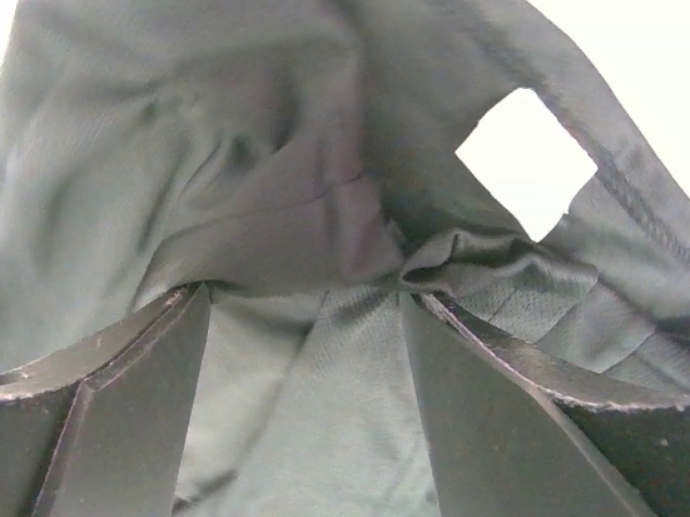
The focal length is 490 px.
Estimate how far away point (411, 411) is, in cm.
16.4
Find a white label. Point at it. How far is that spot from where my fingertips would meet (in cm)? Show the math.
Where the fingertips would meet: pixel (302, 286), depth: about 14.9 cm
White label: pixel (520, 153), depth: about 12.1 cm
Forward = object depth - fingertip depth = 12.1 - 14.9 = -2.8 cm
Right of the fingertips: about 5.4 cm
Down from the fingertips: about -3.6 cm
Total distance = sqrt(forward^2 + right^2 + down^2) = sqrt((-2.8)^2 + 5.4^2 + (-3.6)^2) = 7.1 cm
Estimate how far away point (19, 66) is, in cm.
11.8
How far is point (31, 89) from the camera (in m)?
0.120
